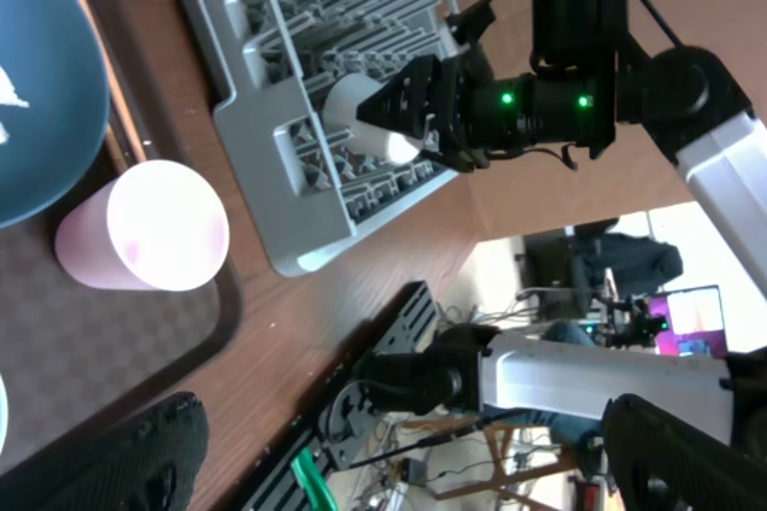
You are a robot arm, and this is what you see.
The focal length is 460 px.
Operator: How far away along the pointing direction is the pink cup from the gripper fingertips in mm?
Robot: 166
Operator: Looking at the image, is the round dark blue dish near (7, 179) situated on the gripper's left or right?
Robot: left
Operator: What's the approach-axis offset to the round dark blue dish from the fingertips in mm?
Robot: 175
Operator: teleop check: sideways distance from claw to the pink cup in mm?
Robot: left: 147
